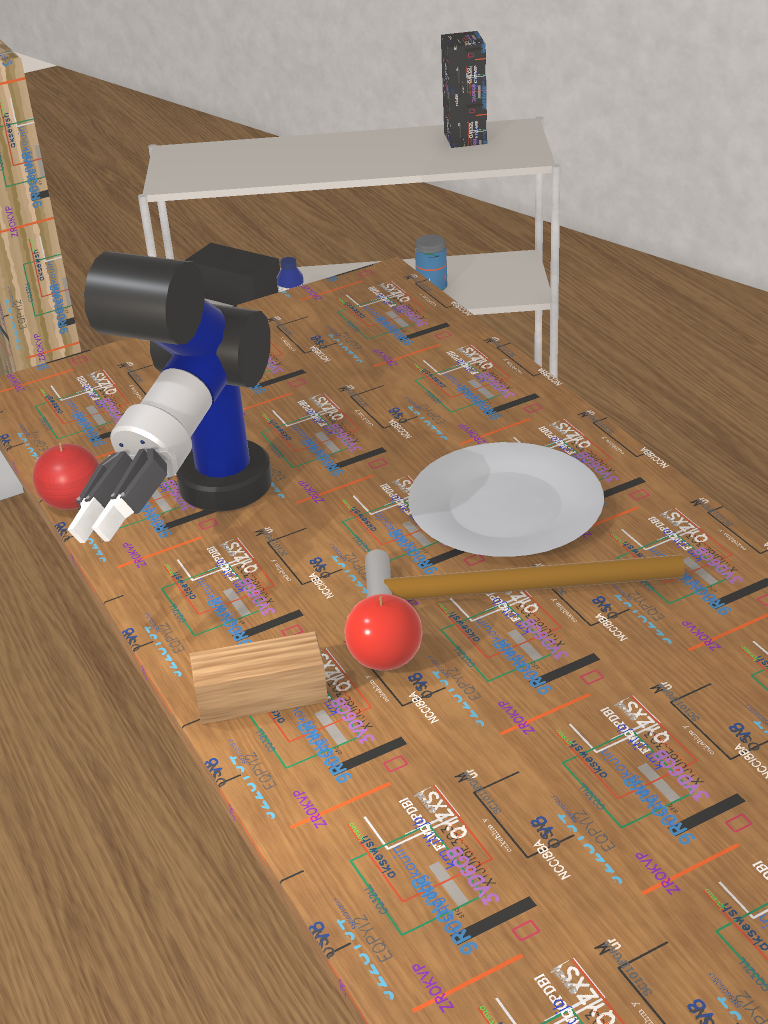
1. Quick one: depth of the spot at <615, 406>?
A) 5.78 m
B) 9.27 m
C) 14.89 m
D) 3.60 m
D
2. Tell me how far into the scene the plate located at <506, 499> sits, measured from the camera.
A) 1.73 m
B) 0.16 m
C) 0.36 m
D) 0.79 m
A
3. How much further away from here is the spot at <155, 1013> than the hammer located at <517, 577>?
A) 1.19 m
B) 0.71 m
B
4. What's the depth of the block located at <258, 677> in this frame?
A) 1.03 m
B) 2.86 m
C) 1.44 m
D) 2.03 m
C
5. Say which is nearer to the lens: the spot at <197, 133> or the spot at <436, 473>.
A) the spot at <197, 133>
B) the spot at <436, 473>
B
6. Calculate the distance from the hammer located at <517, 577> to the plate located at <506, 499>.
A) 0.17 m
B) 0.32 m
A
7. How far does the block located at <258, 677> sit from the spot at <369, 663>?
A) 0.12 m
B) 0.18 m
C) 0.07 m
A
